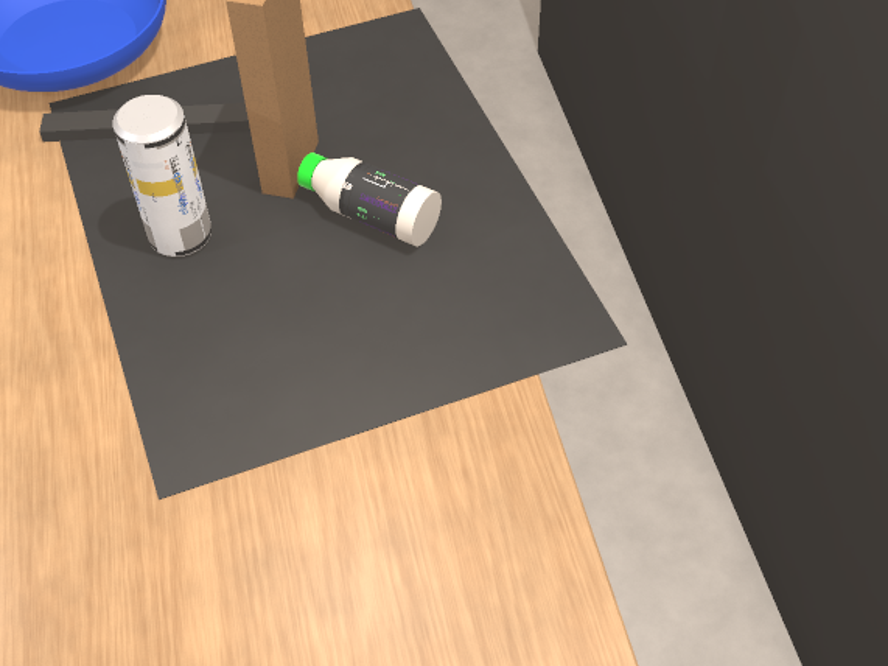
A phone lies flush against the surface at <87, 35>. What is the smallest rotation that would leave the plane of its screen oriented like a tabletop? Around 0°
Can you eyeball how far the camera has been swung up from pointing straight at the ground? Around 38°
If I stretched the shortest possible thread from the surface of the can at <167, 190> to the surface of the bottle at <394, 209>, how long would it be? Around 7.9 cm
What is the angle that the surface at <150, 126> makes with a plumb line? Around 88°
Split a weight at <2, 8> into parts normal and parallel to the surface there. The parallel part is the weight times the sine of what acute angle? Around 36°
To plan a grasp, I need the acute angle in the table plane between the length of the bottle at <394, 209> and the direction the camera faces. Around 59°
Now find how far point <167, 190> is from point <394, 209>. Around 17.8 cm
